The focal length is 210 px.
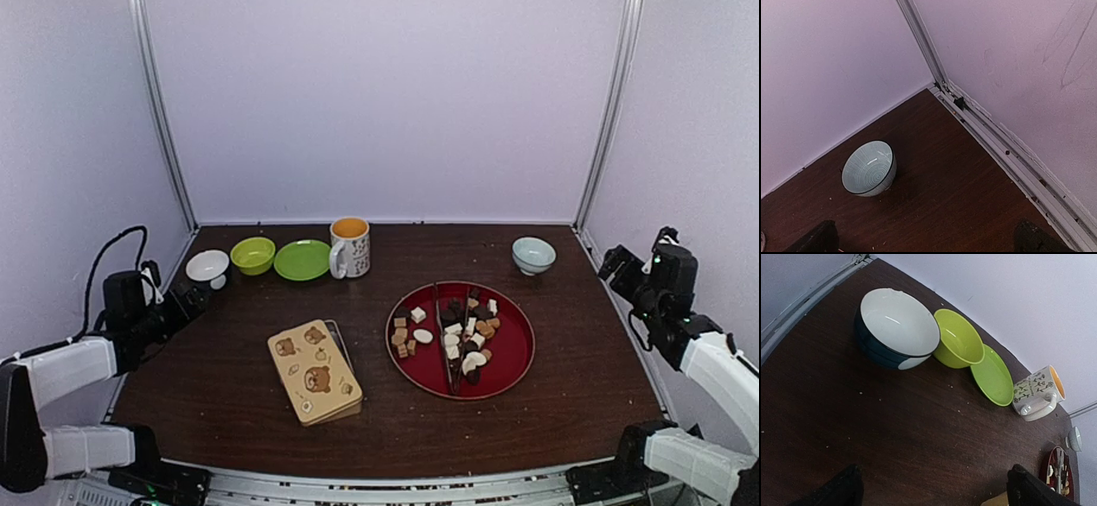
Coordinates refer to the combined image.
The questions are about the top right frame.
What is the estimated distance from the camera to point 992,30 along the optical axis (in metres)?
0.241

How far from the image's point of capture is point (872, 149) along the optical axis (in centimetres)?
38.8

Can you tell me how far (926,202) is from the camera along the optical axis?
32.6cm

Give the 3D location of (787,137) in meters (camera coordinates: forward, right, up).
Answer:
(0.487, -0.393, -0.034)

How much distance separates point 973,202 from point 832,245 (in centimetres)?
24.8

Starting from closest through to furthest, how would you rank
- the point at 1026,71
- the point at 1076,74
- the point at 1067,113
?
the point at 1076,74, the point at 1067,113, the point at 1026,71

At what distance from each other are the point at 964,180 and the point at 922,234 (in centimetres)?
11.1

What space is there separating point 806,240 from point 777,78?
48.7cm

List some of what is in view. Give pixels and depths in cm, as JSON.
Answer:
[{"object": "blue bowl", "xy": [868, 168], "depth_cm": 39.0}]

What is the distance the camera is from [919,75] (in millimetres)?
555

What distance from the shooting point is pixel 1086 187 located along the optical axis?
211 mm

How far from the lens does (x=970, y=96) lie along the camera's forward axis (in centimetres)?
47.1

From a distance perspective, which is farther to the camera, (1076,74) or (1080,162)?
(1080,162)

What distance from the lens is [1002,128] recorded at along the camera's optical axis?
403mm

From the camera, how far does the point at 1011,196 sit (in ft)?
0.917

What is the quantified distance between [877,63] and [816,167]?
12.78 inches

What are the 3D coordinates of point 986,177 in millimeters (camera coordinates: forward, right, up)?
(317, 92, -82)

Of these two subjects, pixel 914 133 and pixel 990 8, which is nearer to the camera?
pixel 990 8
